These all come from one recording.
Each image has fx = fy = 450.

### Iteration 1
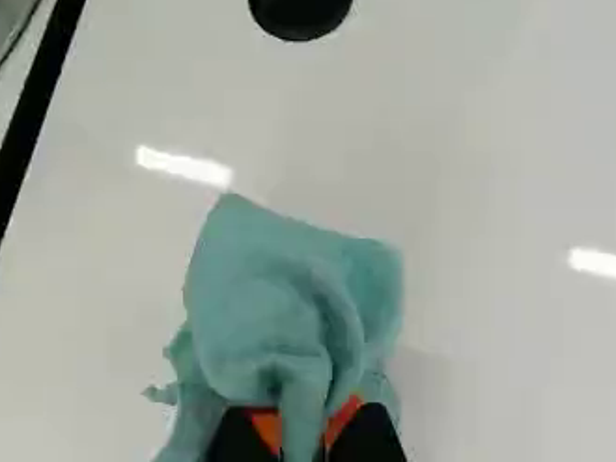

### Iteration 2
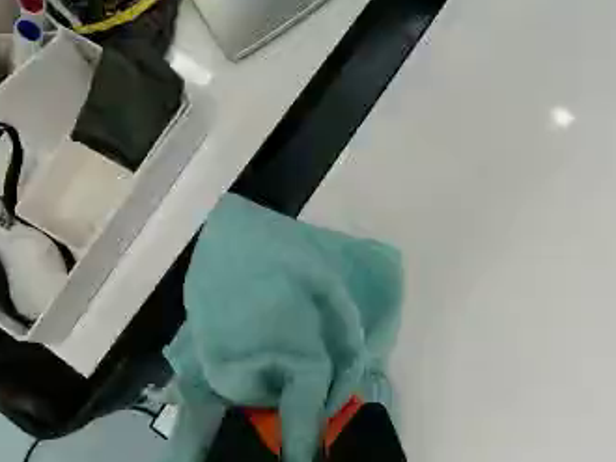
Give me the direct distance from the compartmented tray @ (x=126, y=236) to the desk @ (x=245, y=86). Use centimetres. 18.3 cm
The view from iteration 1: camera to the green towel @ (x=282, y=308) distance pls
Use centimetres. 13.3 cm
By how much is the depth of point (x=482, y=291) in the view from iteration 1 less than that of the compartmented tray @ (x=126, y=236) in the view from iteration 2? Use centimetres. 7.3 cm
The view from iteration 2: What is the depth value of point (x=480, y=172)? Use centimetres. 36.2 cm
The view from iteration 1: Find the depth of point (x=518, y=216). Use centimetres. 34.7 cm
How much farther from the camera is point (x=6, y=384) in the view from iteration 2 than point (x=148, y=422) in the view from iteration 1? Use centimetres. 40.7 cm
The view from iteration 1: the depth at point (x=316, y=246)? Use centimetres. 14.7 cm
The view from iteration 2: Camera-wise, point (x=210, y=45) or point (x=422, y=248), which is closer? Point (x=422, y=248)
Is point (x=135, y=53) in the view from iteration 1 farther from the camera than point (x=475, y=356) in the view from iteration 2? Yes
